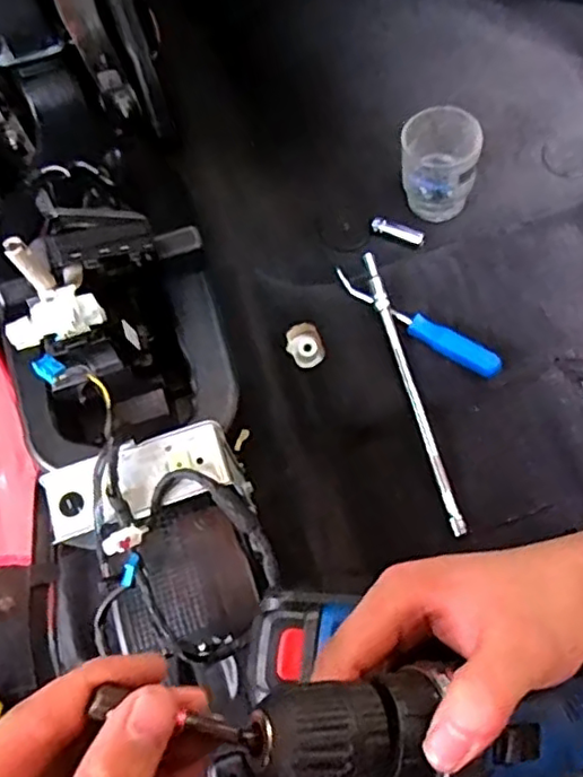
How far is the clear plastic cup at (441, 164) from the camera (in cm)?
80.4
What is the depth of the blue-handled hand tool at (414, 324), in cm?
71.3
